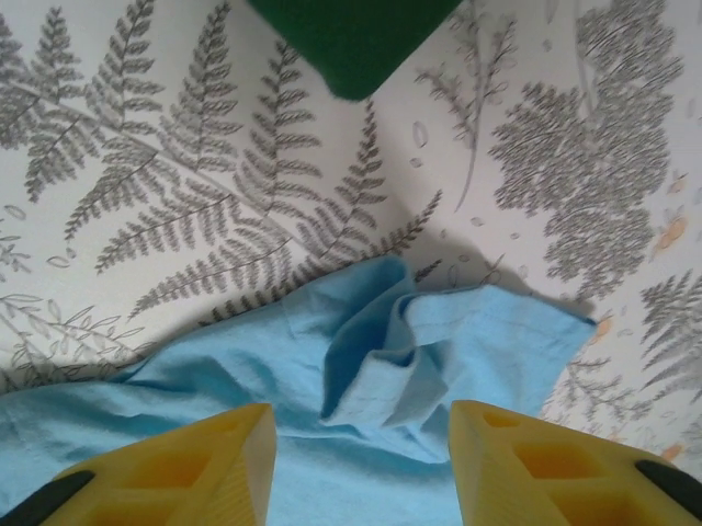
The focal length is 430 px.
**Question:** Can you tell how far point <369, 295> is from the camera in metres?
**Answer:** 0.156 meters

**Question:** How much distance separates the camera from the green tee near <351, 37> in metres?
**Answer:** 0.097 meters

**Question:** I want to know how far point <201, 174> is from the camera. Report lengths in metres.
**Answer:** 0.125 meters

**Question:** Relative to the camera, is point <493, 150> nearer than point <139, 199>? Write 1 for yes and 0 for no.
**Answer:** 0

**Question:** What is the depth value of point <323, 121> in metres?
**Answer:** 0.130 meters

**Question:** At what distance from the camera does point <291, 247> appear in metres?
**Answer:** 0.145 meters

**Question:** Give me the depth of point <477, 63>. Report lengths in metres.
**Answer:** 0.139 meters

